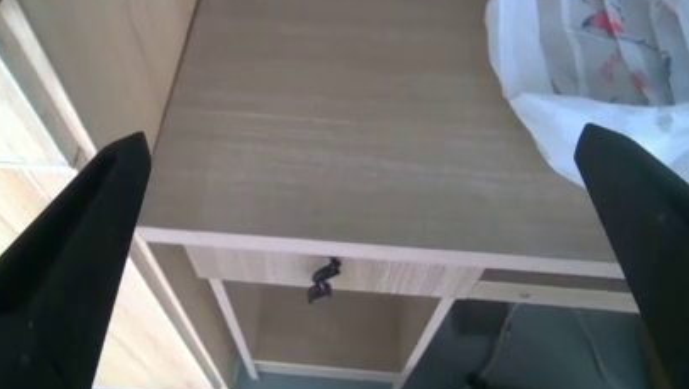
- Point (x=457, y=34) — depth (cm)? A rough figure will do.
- 63 centimetres
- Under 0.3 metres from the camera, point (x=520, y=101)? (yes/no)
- no
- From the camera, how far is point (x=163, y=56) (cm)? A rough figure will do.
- 53 centimetres
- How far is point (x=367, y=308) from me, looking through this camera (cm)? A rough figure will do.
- 111 centimetres
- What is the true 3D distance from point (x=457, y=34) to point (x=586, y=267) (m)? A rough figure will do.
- 0.28 metres
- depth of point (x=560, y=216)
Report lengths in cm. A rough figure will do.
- 51 centimetres
